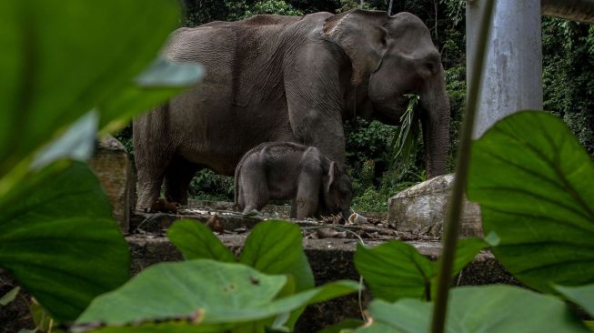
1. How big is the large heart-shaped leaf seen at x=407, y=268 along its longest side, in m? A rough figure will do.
~0.4 metres.
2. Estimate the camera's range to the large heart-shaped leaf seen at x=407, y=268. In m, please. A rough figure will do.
~3.6 metres.
